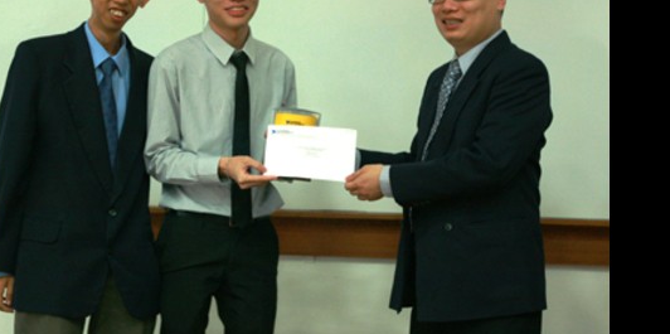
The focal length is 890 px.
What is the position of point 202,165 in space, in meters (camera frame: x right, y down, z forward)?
(-0.34, 0.00, 2.24)

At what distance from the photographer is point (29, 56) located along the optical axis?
2.28m

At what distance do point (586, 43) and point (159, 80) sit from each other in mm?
1632

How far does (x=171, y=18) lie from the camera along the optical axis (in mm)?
3176

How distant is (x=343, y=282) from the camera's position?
3.22 m

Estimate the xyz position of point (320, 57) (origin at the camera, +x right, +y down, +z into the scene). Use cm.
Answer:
(-5, -39, 318)

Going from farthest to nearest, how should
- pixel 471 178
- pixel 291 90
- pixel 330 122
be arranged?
pixel 330 122
pixel 291 90
pixel 471 178

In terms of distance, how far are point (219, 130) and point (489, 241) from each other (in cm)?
76

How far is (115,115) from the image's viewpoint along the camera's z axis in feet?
7.74

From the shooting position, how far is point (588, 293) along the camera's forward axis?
3.22 metres

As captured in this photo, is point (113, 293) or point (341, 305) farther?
point (341, 305)

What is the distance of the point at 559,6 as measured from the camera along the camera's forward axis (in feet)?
10.5

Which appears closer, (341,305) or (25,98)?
(25,98)

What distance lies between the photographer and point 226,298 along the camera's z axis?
2360mm

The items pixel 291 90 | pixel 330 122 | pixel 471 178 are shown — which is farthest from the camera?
pixel 330 122

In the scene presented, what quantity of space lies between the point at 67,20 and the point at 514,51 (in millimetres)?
1741

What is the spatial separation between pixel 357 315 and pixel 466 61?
1.26 metres

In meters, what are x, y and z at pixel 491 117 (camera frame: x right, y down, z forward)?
(0.38, -0.12, 2.16)

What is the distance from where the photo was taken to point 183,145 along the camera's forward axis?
2.34 metres

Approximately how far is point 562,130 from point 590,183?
0.69 feet

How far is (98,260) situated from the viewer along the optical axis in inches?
89.0

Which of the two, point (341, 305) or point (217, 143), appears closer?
point (217, 143)

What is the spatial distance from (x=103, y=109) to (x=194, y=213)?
0.38 meters
